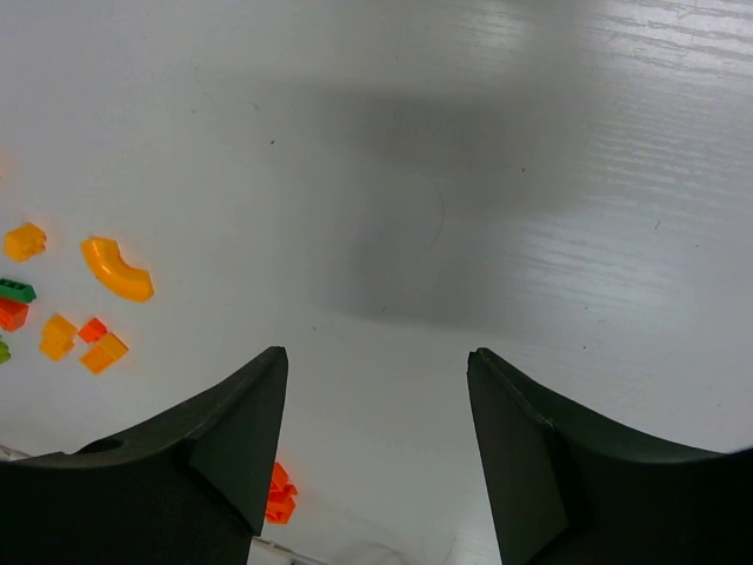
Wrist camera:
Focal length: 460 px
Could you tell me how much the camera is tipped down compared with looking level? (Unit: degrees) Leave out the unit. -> 55
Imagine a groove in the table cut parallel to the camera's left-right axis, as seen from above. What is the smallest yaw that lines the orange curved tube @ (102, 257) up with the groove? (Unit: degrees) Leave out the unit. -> 46
